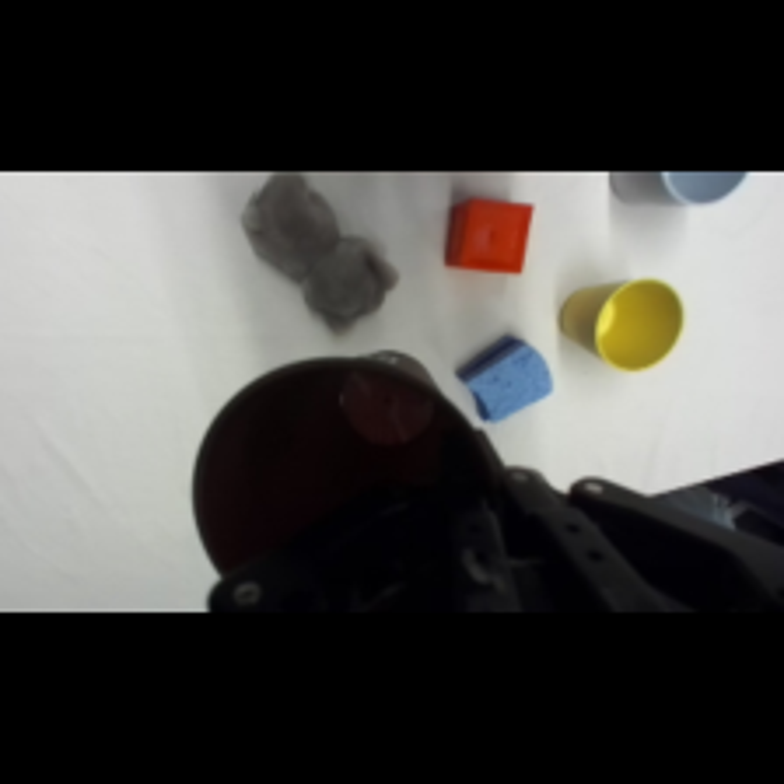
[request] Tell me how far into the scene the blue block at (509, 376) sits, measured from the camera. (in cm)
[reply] 40.2
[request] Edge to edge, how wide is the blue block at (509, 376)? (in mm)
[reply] 72
